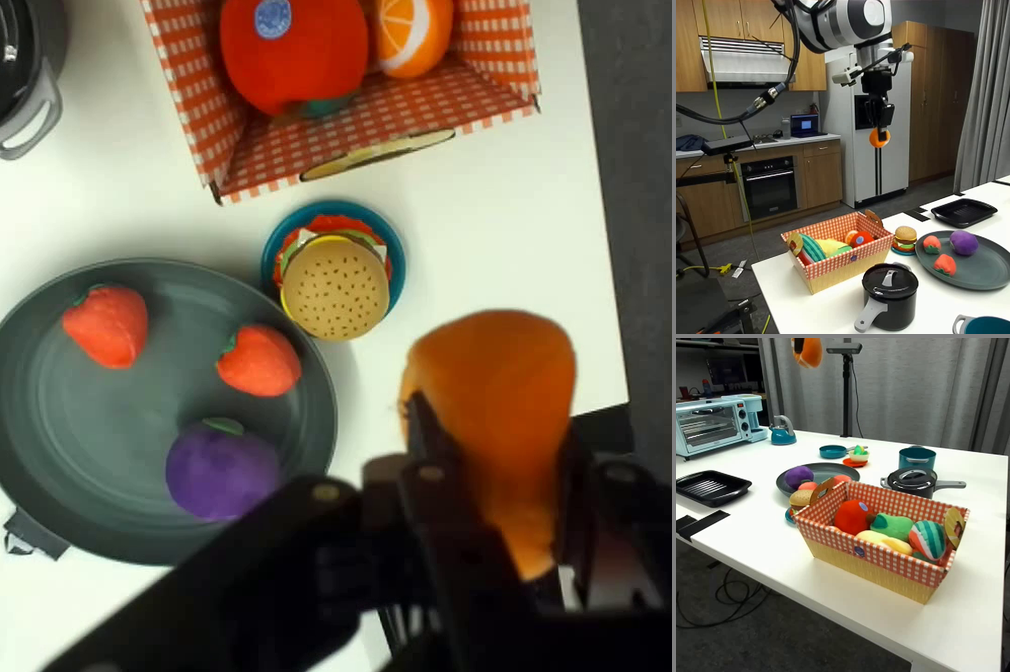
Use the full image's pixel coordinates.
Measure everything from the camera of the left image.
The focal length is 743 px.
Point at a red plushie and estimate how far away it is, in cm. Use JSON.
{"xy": [294, 47], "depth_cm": 38.4}
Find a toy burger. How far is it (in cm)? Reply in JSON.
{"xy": [334, 284], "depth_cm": 46.4}
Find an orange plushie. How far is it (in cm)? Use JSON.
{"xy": [500, 376], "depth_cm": 14.9}
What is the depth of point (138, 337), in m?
0.490
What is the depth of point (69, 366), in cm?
53.1
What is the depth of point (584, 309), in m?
0.561
